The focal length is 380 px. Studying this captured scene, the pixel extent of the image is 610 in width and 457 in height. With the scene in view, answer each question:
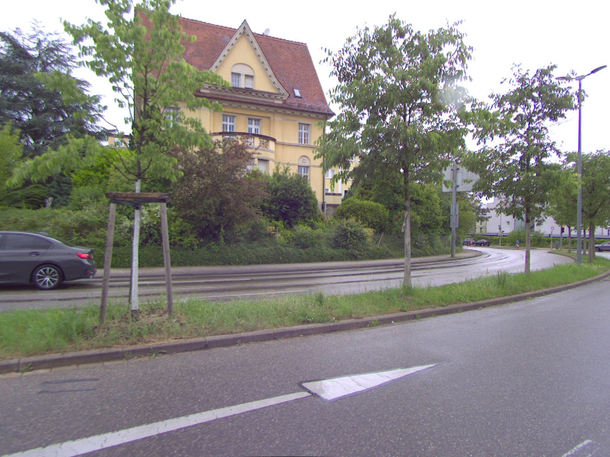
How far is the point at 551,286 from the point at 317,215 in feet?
49.5

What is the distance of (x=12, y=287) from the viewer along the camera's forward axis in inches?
372

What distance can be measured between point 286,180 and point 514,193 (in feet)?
41.3

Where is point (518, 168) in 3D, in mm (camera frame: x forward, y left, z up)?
(11915, -6586, 1784)

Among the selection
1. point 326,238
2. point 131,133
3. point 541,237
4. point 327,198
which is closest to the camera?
point 131,133

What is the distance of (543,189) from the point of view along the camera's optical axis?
474 inches

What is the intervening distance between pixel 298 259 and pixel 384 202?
1357 cm

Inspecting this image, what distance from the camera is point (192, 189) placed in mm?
15838

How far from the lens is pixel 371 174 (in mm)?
7771

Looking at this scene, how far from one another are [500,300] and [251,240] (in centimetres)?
1259

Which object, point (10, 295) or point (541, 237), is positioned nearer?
point (10, 295)

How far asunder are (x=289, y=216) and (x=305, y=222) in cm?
132

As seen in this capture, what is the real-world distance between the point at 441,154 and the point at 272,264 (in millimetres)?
10115

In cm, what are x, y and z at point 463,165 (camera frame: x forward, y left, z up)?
(1421, -588, 227)

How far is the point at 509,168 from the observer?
1164 cm

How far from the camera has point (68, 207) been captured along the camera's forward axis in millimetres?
16833

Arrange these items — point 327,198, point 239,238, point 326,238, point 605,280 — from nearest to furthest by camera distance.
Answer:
point 605,280, point 239,238, point 326,238, point 327,198

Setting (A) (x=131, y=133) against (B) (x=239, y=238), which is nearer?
(A) (x=131, y=133)

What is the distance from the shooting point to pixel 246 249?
57.6ft

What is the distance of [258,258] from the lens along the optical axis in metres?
17.7

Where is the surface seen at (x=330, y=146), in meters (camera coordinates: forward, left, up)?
(7.45, -0.50, 1.56)

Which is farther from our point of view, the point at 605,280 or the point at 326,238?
the point at 326,238

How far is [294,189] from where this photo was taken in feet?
73.3
